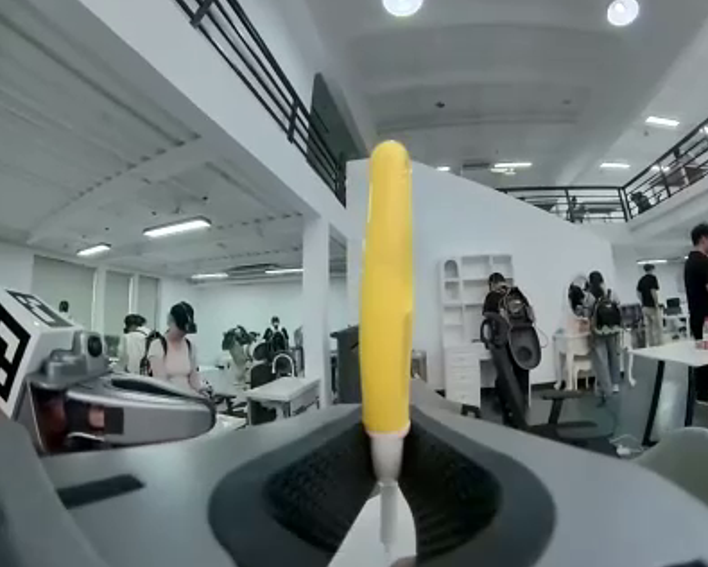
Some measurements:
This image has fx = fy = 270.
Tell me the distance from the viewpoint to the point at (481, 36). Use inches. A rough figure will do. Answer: About 127 in
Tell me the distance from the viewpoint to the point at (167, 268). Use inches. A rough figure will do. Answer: About 233 in
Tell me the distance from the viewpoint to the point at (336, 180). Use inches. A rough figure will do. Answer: About 165 in
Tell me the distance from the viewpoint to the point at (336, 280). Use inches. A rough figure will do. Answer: About 202 in
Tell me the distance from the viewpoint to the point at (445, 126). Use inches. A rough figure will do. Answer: About 216 in
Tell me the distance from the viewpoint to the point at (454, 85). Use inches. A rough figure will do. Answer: About 172 in
